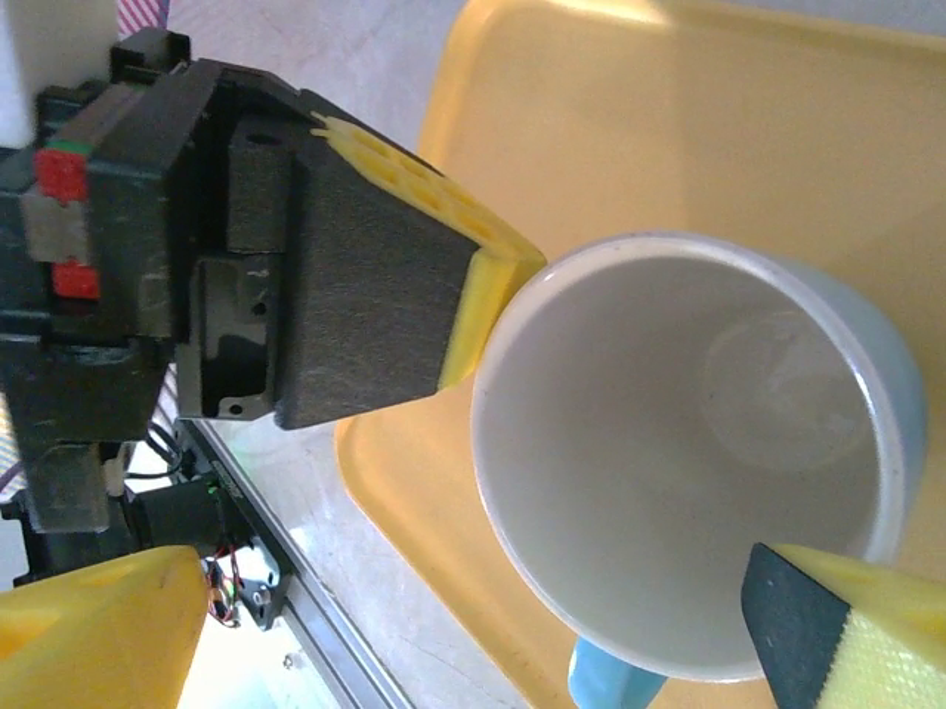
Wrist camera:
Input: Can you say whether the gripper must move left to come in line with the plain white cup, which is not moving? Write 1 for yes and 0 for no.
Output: 0
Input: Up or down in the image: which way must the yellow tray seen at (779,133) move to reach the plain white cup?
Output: down
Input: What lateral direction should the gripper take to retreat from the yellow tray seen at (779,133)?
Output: left
